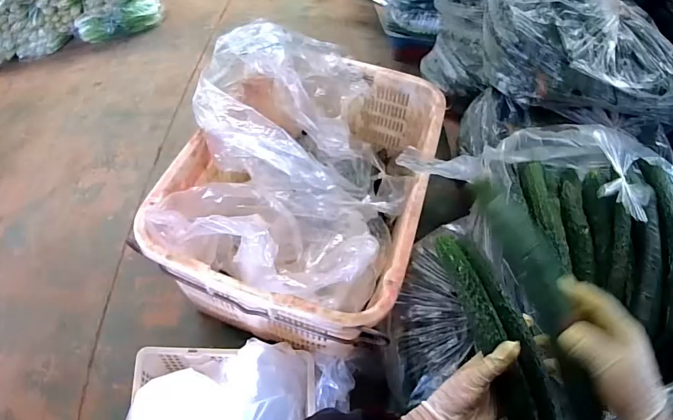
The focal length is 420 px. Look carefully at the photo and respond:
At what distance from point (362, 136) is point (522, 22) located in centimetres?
59.8

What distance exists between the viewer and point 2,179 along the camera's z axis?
1.114m

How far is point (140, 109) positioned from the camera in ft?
4.424

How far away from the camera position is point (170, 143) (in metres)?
1.291

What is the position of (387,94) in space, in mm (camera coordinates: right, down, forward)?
(136, -302, 1054)

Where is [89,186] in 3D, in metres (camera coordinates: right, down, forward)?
(-0.782, -0.085, 1.158)

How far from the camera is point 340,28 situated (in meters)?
1.870

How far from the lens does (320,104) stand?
986 millimetres

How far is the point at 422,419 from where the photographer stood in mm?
364

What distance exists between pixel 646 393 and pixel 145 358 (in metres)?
0.790

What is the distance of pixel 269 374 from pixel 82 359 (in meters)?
0.523

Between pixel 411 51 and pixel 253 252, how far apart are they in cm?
137.5

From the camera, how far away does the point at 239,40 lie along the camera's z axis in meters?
0.886

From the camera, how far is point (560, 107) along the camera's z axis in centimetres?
76.3

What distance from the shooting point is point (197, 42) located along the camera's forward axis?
1.705 meters

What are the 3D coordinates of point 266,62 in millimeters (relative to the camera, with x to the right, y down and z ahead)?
(-157, -341, 906)
